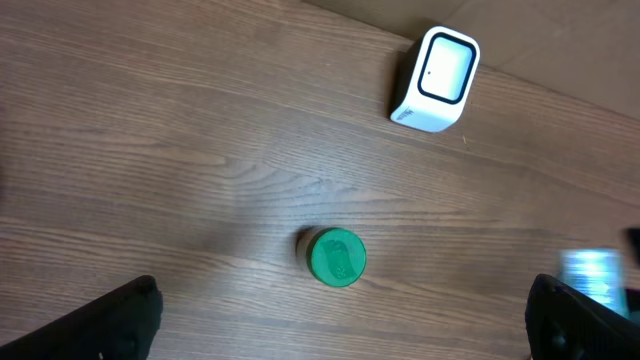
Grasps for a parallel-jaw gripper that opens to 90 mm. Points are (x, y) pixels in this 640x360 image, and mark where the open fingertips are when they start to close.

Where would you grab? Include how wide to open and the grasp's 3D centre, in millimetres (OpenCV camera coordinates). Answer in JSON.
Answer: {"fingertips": [[318, 290], [343, 221]], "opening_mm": 87, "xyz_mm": [12, 90, 394]}

